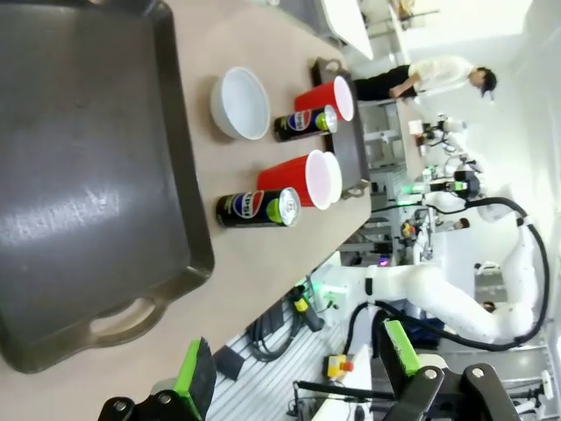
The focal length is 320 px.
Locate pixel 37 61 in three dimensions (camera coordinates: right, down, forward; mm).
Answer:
(-245, -154, 225)

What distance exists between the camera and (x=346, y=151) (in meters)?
0.939

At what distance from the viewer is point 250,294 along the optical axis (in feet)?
1.677

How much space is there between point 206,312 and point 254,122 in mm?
301

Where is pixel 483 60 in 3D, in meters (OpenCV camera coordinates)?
(2.888, -2.205, 3.478)

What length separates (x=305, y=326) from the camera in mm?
947

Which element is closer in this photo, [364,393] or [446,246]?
[364,393]

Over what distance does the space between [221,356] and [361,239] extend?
2.469 meters

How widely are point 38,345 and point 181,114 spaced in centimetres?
31.1

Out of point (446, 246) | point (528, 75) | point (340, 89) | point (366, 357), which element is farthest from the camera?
point (528, 75)

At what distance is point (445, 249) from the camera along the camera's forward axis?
7.607 ft

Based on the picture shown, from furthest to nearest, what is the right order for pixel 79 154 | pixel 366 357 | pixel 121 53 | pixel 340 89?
pixel 366 357 > pixel 340 89 > pixel 121 53 > pixel 79 154

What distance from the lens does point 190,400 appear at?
96 mm

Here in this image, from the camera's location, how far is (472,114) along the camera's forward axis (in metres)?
3.825

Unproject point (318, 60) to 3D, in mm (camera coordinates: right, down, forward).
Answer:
(100, -402, 759)

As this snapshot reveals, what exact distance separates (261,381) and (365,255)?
2500mm

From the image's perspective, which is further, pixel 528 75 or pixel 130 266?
pixel 528 75

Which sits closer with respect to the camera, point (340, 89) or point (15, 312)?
point (15, 312)

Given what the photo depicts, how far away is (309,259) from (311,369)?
498mm

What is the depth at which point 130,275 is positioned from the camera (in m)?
0.324

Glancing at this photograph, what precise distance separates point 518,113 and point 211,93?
15.500ft

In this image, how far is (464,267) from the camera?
2175 millimetres

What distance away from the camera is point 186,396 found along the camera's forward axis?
97 mm
